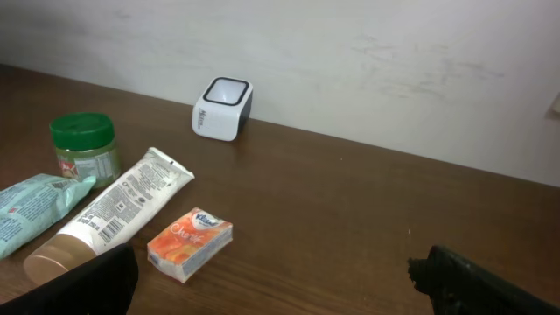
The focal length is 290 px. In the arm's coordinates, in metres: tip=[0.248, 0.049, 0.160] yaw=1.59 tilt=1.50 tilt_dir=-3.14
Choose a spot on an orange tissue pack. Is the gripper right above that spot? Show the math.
Orange tissue pack: at (191, 240)
Where the gripper would land: below the image
Gap right in the image ~ -0.070 m
Gap up in the image ~ 0.143 m
Image right, in the arm's axes = (cos(yaw), sin(yaw)) = (cos(1.59), sin(1.59)) = (-0.019, 1.000)
Image up, in the arm's axes = (-sin(yaw), cos(yaw)) = (-1.000, -0.019)
Move = gap right * image right + gap up * image up = -0.070 * (-0.019, 1.000) + 0.143 * (-1.000, -0.019) = (-0.142, -0.073) m
New position = tip + move = (0.248, 0.049) + (-0.142, -0.073) = (0.106, -0.024) m
Distance to move = sqrt((-0.142)**2 + (-0.073)**2) = 0.160 m
Lined up (within 0.02 m)? 0.160 >= 0.02, so no
